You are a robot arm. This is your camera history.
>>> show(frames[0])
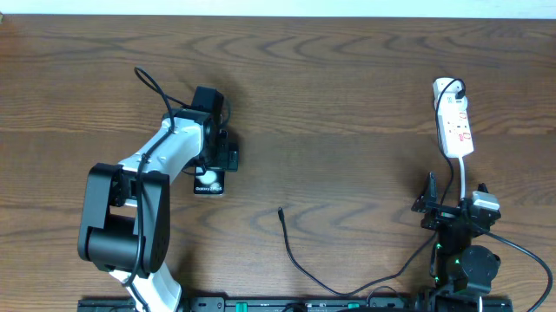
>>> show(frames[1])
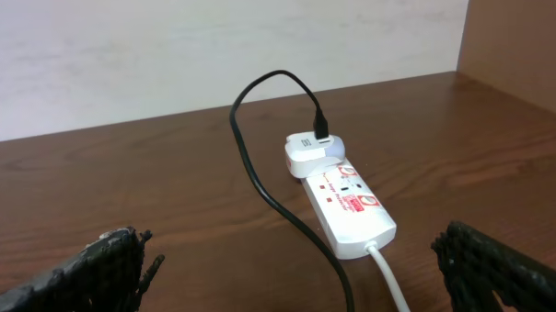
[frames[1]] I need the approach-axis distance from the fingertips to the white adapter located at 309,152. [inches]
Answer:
9.3
